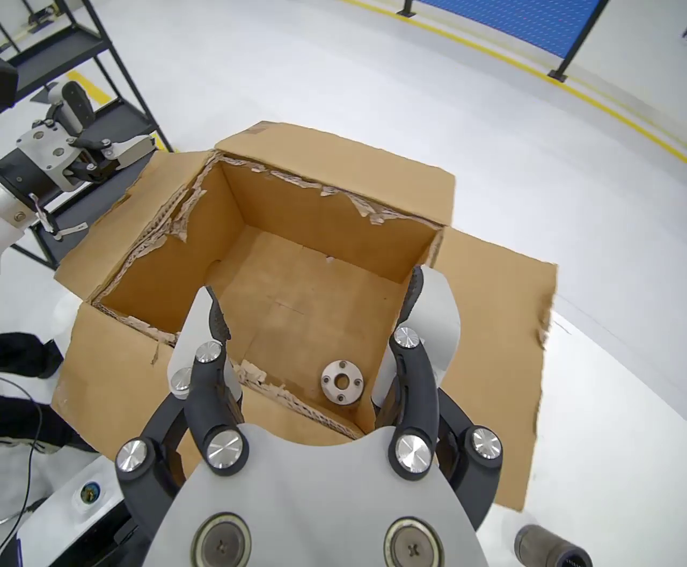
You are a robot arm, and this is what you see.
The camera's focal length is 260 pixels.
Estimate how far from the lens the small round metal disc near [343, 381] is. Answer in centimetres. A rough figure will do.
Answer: Maybe 36 cm.
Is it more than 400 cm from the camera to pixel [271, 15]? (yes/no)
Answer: No.
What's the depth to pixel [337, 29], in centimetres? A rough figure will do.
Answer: It's 203 cm away.
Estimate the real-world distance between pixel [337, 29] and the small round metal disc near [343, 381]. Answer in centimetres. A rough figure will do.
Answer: Roughly 278 cm in a straight line.
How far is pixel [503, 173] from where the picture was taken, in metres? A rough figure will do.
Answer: It's roughly 1.40 m from the lens.
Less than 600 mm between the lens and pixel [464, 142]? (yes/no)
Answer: No.
